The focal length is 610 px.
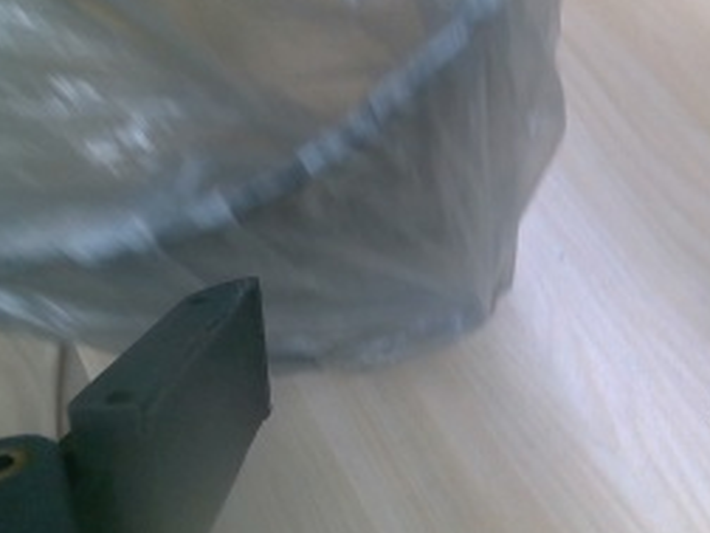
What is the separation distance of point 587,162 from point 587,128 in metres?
0.02

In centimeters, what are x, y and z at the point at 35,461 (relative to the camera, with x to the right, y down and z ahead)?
(-3.2, 2.0, 6.6)

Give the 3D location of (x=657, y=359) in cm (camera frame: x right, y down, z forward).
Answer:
(16.8, 5.2, 32.0)

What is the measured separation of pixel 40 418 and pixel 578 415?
0.40 meters

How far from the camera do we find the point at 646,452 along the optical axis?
1.011 feet

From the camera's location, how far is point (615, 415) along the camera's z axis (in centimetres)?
31.7

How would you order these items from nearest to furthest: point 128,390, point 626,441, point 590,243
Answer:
1. point 128,390
2. point 626,441
3. point 590,243

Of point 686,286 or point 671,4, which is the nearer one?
point 686,286

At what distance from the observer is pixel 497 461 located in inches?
12.81

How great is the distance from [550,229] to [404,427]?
5.69 inches

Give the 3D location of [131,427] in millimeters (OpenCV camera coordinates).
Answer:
(-23, 17, 68)

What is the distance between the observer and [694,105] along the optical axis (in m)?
0.36

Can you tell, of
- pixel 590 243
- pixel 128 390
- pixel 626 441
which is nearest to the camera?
pixel 128 390

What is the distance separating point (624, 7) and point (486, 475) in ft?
1.03

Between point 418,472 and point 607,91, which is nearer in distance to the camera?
point 418,472

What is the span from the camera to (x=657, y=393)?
1.033 ft

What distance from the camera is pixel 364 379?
0.36 metres

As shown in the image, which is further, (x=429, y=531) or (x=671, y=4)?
(x=671, y=4)

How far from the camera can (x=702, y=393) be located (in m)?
0.31

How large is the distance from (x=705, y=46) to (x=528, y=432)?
272 millimetres

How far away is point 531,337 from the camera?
1.119ft

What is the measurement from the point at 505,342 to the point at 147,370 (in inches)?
11.47

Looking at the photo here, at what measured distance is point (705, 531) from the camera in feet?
0.95
